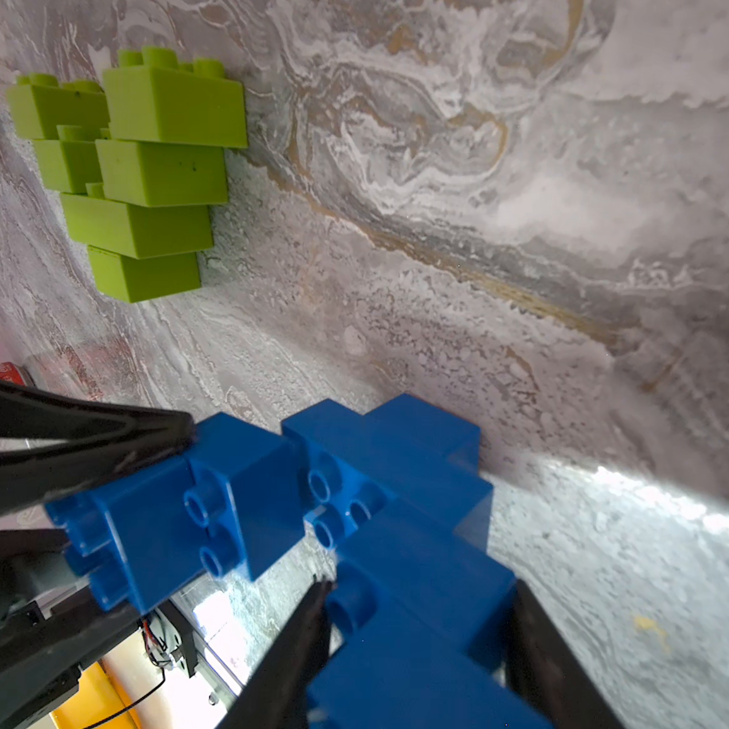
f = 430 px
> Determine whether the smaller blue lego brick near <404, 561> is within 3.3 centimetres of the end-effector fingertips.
Yep
